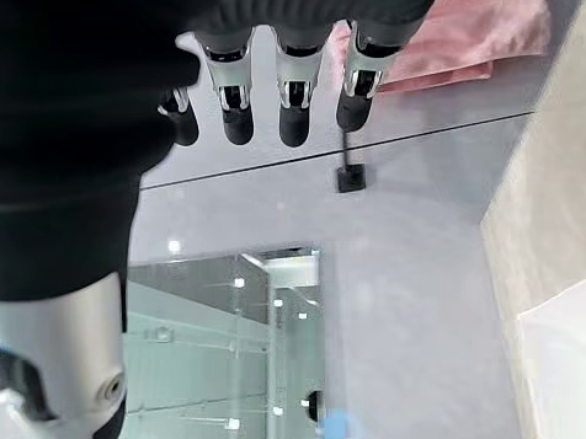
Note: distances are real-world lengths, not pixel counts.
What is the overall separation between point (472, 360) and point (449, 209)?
0.254 meters

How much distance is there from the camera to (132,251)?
91.1cm

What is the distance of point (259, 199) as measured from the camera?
2.782 ft

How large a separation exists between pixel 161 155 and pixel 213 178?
86.1cm

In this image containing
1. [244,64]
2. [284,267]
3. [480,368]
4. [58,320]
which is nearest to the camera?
[58,320]

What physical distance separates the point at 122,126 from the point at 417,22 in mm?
77

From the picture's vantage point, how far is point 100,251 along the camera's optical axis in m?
0.064

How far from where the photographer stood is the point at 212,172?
0.913 m

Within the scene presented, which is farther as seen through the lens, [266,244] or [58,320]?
[266,244]

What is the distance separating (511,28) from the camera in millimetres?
713

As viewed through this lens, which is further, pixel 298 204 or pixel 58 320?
pixel 298 204

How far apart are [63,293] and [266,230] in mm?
752

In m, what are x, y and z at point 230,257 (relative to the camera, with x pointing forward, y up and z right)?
(0.818, -0.083, -0.135)

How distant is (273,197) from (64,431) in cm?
76.6

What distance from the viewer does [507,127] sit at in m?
0.728

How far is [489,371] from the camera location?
595mm

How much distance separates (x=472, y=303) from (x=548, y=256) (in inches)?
10.57

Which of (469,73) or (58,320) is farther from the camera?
(469,73)

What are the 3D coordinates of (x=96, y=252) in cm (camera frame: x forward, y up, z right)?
(6.3, -0.6, -3.3)

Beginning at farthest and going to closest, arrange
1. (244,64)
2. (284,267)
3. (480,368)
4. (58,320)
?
1. (284,267)
2. (480,368)
3. (244,64)
4. (58,320)

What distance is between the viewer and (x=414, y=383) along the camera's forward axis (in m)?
0.620

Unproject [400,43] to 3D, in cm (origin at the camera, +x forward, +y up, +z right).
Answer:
(11.2, 4.8, 2.9)

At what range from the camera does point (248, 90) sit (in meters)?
0.163
